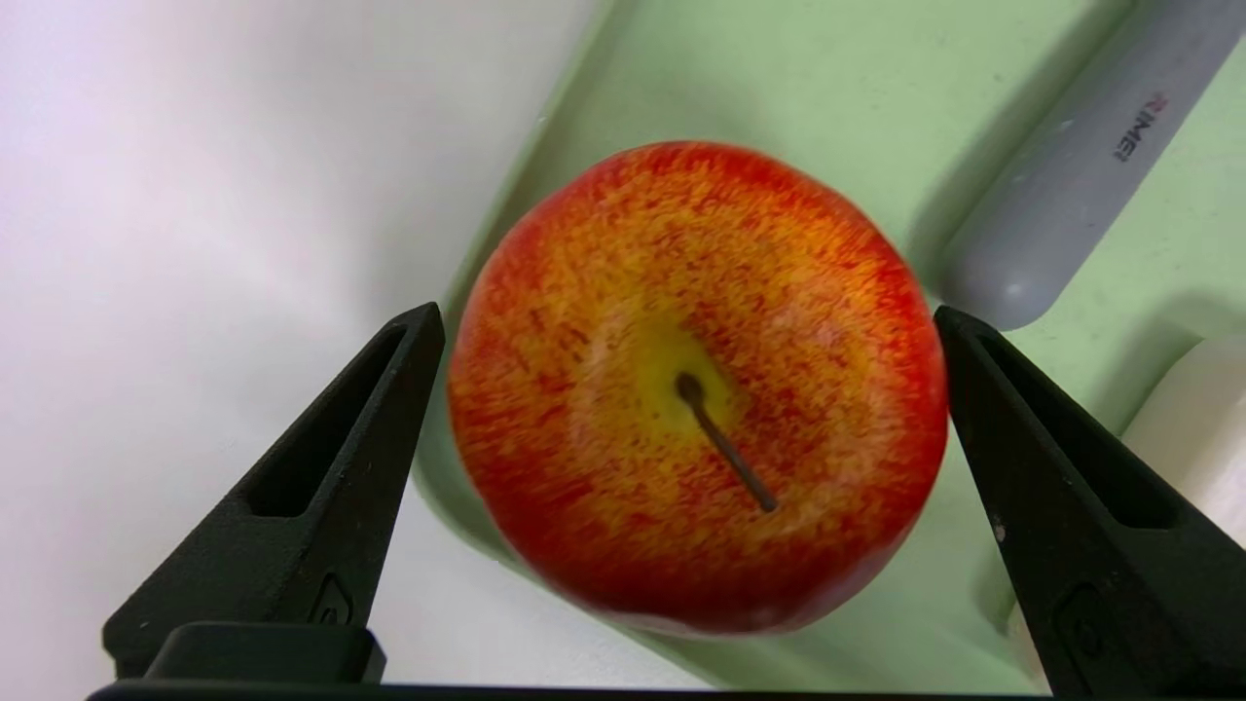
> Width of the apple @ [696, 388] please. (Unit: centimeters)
7 cm
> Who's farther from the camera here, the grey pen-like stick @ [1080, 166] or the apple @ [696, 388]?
the grey pen-like stick
